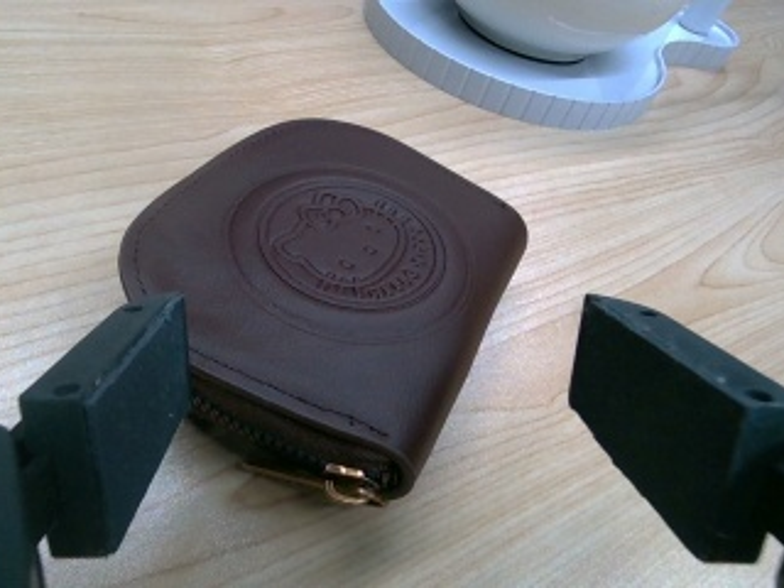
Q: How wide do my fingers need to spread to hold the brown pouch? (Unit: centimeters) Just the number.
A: 8.6
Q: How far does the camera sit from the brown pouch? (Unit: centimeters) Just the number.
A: 12.4
